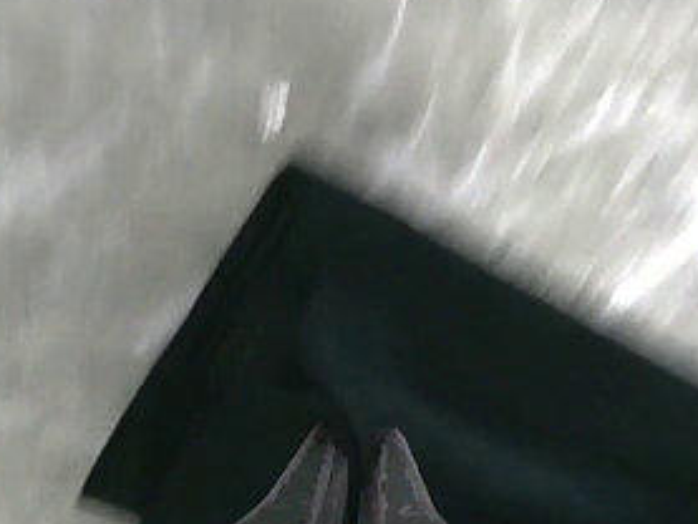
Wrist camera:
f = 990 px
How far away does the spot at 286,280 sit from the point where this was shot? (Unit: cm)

25.3 centimetres

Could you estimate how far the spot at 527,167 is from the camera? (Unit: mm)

274 millimetres

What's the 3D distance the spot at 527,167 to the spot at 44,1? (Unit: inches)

5.2 inches

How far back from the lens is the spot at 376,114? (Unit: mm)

253 millimetres

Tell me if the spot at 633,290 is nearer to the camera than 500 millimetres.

yes

